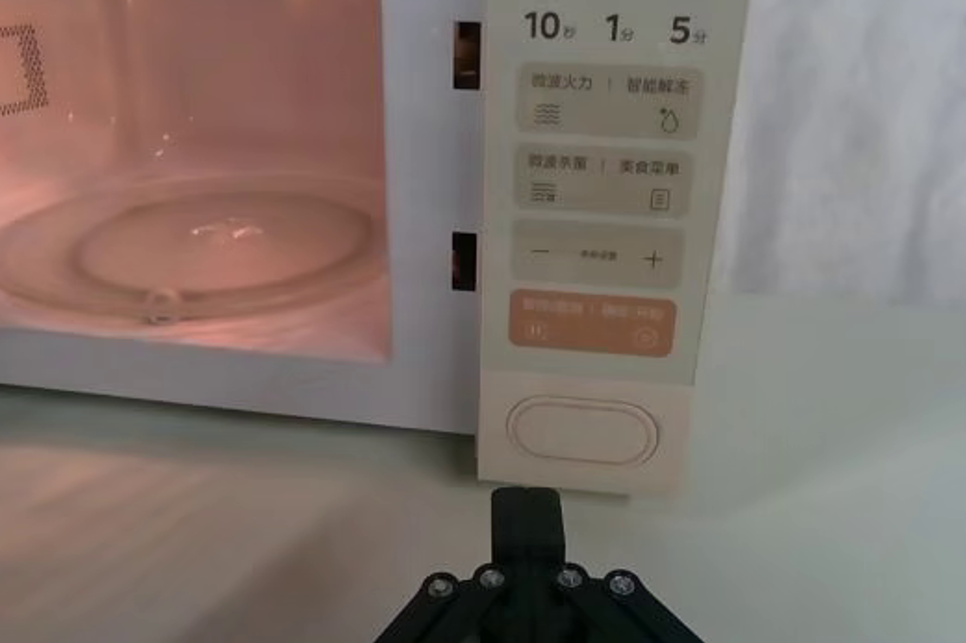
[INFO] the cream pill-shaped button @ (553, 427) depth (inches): 11.1
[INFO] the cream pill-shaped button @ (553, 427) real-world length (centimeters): 5.7
